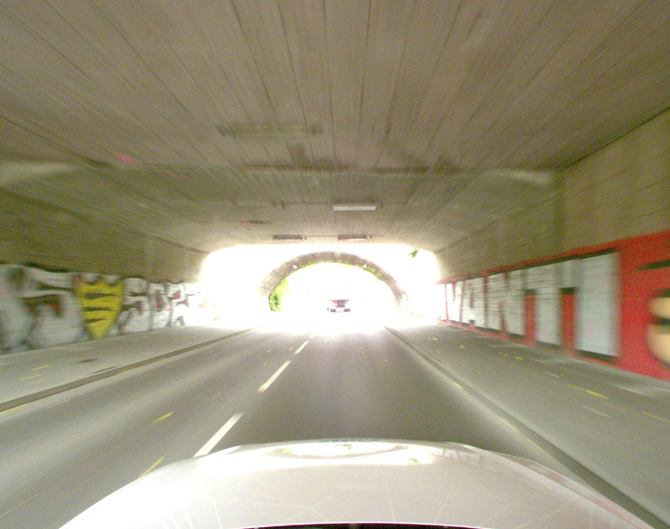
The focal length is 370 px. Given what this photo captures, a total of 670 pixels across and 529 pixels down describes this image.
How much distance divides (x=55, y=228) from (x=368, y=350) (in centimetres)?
979

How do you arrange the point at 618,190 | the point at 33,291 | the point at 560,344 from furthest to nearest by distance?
the point at 33,291 > the point at 560,344 > the point at 618,190

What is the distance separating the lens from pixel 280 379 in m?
6.94

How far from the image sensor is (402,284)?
32.0 meters

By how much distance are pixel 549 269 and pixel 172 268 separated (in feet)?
52.7

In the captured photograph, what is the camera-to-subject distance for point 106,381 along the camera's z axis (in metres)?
7.19

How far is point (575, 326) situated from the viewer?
8.66 metres

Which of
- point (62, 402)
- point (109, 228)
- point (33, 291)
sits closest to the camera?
point (62, 402)

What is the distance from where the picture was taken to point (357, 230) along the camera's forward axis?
730 inches

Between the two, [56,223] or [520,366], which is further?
[56,223]

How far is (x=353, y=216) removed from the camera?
15.2m

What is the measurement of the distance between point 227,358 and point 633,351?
915 centimetres

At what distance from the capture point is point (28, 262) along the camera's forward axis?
1013 cm

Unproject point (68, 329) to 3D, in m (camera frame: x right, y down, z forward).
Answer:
(-8.15, 2.01, 11.43)

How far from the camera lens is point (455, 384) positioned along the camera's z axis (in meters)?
6.36

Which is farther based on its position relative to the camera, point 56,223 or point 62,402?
point 56,223

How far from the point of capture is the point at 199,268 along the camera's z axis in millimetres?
21618

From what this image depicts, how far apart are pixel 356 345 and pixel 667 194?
8.53 m

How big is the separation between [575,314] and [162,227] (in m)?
14.9

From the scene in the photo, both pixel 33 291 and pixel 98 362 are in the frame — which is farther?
pixel 33 291

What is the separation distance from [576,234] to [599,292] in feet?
5.27

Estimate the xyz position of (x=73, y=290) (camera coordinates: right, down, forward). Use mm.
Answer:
(-8107, 833, 11680)

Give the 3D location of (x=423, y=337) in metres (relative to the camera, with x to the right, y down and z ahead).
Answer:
(3.26, 2.68, 13.34)
